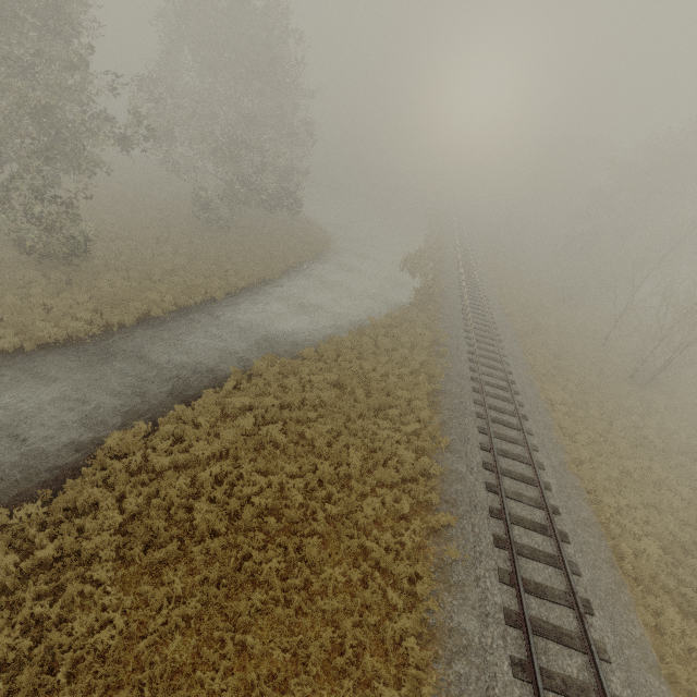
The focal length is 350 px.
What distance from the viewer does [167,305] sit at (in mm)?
18094

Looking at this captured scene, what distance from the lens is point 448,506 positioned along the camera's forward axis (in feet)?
36.6

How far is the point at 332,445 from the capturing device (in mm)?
12789

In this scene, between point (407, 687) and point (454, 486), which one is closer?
point (407, 687)

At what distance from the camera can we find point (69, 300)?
16531 millimetres

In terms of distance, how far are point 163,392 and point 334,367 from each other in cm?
741

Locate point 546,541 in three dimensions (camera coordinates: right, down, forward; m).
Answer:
(6.04, 5.90, 10.64)

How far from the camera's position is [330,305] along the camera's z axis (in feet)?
78.0

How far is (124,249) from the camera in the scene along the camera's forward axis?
72.6ft

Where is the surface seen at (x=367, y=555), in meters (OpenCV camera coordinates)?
(0.54, 5.83, 9.79)

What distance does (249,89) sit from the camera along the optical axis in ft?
84.5

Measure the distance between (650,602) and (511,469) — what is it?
15.7ft

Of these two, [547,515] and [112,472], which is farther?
[547,515]

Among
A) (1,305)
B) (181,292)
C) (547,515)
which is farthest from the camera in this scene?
(181,292)

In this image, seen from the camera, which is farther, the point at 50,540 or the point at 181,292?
the point at 181,292

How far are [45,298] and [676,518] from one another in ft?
92.8

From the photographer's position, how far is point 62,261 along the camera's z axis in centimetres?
1916

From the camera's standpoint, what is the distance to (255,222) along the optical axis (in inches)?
1369

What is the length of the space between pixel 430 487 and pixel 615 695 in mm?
5994

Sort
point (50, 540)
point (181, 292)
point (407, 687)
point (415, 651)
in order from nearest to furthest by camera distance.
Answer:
point (407, 687) < point (415, 651) < point (50, 540) < point (181, 292)

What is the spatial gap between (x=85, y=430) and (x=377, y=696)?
35.9 feet
